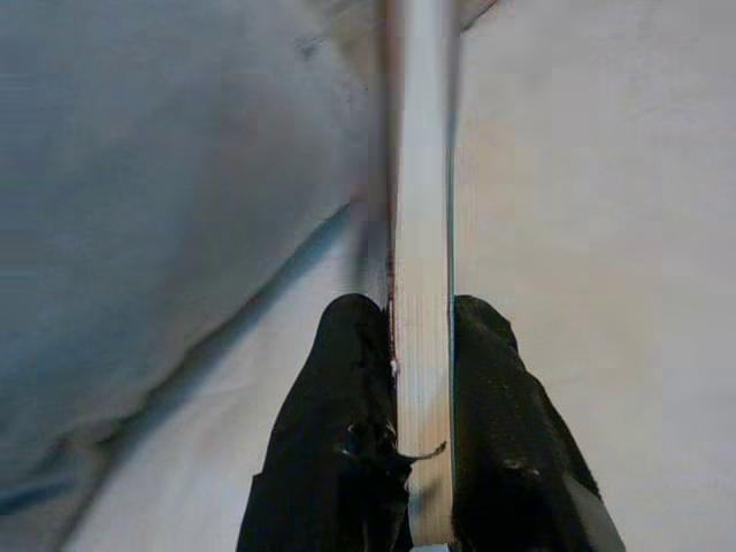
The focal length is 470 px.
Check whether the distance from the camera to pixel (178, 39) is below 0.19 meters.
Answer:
no
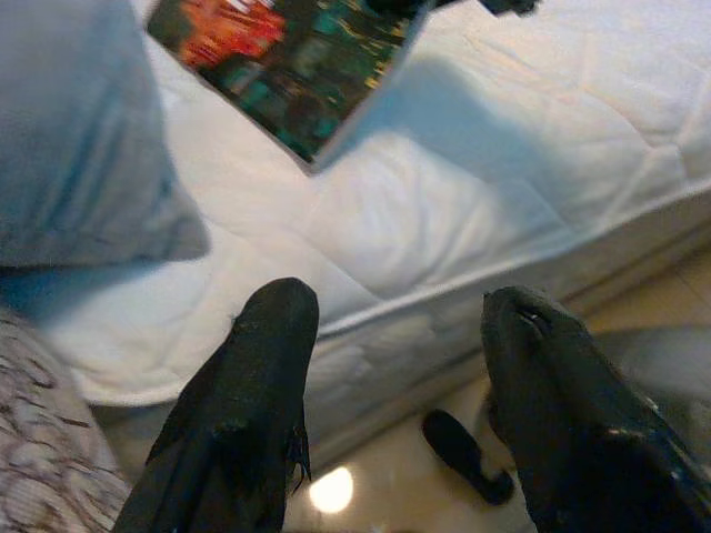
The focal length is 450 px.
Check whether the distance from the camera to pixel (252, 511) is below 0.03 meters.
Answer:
no
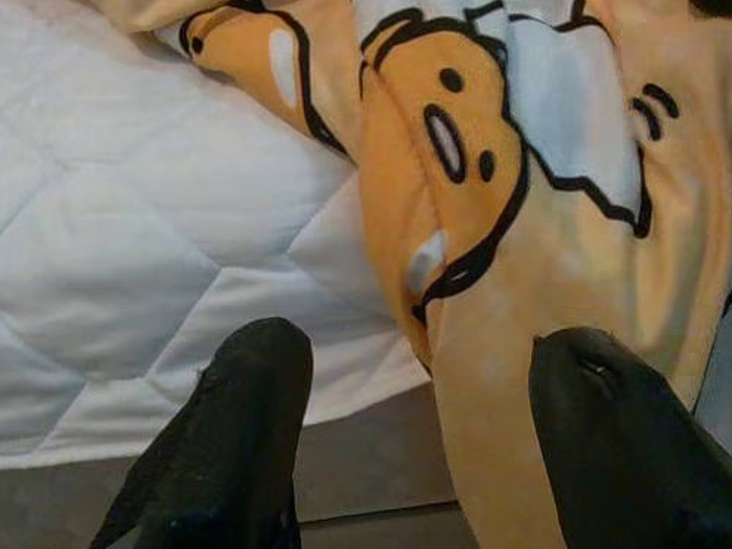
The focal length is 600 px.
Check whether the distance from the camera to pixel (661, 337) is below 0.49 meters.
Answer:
yes
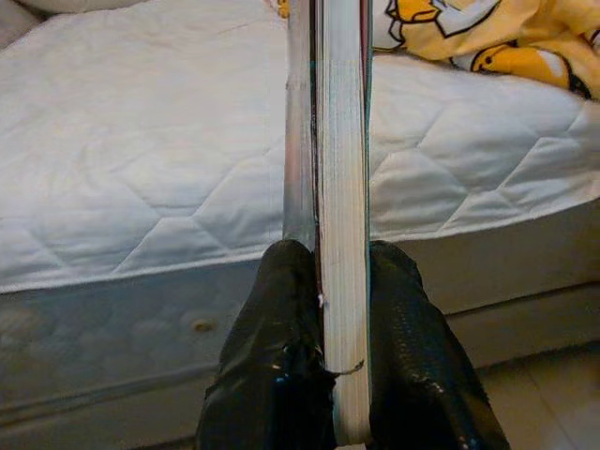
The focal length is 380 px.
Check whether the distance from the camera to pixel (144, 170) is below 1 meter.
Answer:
yes
